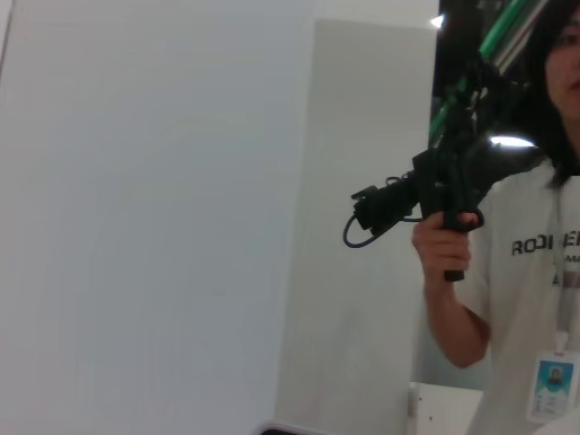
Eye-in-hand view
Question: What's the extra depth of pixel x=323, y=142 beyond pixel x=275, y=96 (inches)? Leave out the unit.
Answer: 40.4

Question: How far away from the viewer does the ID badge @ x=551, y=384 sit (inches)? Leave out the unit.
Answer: 38.4

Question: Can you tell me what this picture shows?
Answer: Someone with long dark hair stands at the right holding up a black device with a cable, beside large plain white panels.

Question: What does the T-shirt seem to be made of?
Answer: It seems to be made of soft fabric, probably cotton.

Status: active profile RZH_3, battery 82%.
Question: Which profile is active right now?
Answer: The active profile is RZH_3.

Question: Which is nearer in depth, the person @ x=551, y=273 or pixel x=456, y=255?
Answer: pixel x=456, y=255

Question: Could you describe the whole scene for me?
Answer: Large pale panels or walls fill most of the view. On the right, a person in a light T-shirt with dark lettering and a hanging ID card grips a black handheld device with a looping cable. Behind them is a dark area with a green strip running diagonally.

